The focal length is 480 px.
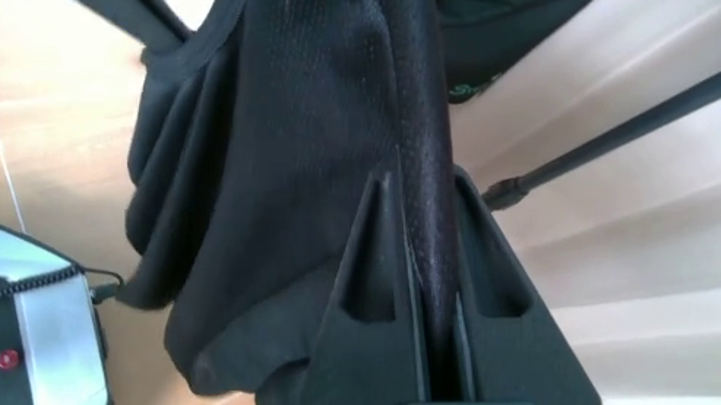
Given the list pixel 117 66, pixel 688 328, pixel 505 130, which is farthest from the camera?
pixel 117 66

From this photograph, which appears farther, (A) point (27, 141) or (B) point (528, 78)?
(A) point (27, 141)

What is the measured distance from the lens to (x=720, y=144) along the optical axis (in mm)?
568

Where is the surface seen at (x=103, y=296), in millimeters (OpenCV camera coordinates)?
(-456, 166, 856)

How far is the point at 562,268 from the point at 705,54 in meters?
0.432

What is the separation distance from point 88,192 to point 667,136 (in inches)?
43.43

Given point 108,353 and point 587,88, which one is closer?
point 587,88

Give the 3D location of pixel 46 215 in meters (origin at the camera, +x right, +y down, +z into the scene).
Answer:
(-0.657, 0.027, 1.007)

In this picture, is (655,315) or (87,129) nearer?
(655,315)

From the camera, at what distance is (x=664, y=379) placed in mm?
723

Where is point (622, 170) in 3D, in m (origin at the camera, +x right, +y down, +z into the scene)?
(0.392, -0.048, 0.683)

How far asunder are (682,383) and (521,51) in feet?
1.857

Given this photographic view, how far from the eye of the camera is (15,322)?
762 mm

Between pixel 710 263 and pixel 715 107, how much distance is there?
218 millimetres

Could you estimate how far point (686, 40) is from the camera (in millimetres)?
567

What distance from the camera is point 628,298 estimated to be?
0.735 m

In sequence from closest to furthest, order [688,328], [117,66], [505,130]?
[688,328]
[505,130]
[117,66]

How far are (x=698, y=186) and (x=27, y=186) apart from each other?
1.224m

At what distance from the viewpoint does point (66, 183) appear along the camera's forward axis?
103.8 centimetres

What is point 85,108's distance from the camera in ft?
3.604

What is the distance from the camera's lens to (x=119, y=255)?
1050mm

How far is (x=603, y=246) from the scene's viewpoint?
77.5 centimetres

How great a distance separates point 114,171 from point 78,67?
268mm
